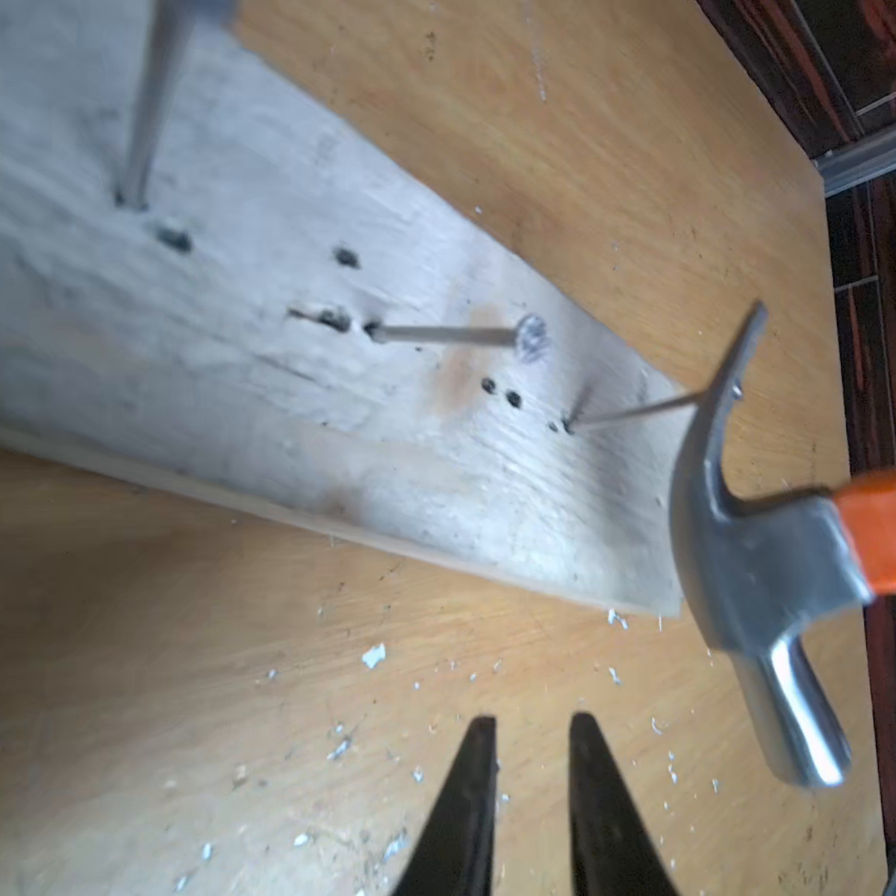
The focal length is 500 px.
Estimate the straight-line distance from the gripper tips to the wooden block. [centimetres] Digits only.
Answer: 11.2
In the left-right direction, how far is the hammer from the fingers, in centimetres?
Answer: right: 6.1
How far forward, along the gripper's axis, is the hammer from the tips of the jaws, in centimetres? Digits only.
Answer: 3.1
